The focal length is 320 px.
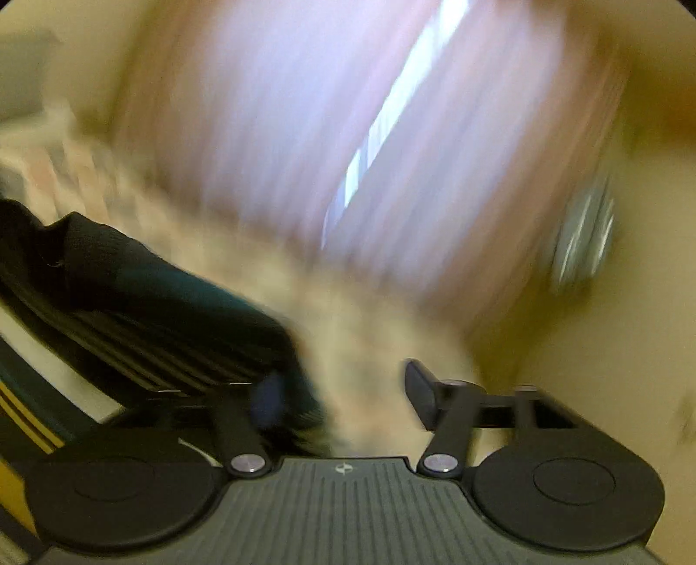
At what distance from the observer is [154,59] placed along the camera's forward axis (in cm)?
129.7

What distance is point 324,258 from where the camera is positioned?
1.69 m

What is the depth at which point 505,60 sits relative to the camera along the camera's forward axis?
3.738ft

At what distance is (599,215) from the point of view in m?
1.14

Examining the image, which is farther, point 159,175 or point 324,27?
point 159,175

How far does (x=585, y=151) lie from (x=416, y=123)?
0.91 m

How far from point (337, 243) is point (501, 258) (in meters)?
0.84

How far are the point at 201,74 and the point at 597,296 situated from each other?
2.27 meters

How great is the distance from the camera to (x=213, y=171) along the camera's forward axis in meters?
1.59

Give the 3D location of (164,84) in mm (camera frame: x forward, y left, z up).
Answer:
(1387, 1028, 1230)

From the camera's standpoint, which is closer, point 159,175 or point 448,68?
point 448,68

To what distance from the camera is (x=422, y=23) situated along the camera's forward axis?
1.14 m

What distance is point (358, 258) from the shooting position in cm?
165.8

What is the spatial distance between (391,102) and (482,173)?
0.54 meters

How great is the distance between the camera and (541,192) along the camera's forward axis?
1345 mm

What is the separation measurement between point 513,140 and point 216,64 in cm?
157.4

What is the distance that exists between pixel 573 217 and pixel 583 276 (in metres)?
0.28

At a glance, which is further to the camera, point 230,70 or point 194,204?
point 194,204

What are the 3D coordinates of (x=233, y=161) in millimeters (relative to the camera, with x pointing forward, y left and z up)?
(1557, 572, 720)

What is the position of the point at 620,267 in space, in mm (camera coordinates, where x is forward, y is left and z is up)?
(1049, -1214, 136)

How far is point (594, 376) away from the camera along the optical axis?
1.07 m
